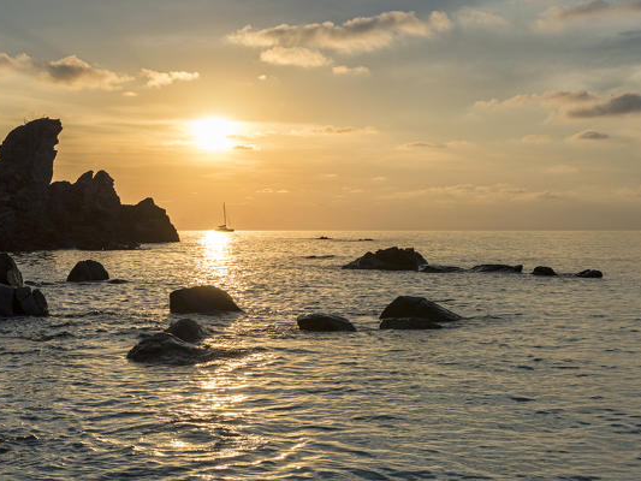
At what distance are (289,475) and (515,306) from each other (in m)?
27.9

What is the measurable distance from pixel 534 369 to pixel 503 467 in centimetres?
828

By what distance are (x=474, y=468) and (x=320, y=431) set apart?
3.14 m

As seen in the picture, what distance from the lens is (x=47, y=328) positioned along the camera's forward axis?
2475 centimetres

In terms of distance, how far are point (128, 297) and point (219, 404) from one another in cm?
2699

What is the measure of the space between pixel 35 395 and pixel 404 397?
29.4ft

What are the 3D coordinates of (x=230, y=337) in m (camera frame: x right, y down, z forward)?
(-3.60, 3.87, 23.00)

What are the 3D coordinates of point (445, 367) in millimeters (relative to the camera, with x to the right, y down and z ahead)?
(3757, 3819, 17460)

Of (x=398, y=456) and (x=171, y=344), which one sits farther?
(x=171, y=344)

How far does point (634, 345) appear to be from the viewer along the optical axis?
21.4 metres

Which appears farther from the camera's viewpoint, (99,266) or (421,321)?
(99,266)

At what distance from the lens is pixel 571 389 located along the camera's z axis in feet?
49.4

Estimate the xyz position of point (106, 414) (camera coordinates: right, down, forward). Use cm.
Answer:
(-461, 375, 1236)

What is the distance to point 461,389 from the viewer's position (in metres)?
14.9

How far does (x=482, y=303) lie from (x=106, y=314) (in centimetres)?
2182

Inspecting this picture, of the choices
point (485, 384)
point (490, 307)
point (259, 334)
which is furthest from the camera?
point (490, 307)

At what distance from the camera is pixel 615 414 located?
42.3 feet

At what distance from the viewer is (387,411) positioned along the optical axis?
41.9 feet

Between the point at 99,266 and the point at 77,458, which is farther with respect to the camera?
the point at 99,266

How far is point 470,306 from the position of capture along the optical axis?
34.4 m

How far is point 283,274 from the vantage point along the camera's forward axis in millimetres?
64048

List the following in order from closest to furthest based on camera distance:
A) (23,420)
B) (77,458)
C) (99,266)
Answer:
(77,458), (23,420), (99,266)

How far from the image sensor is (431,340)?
22112mm
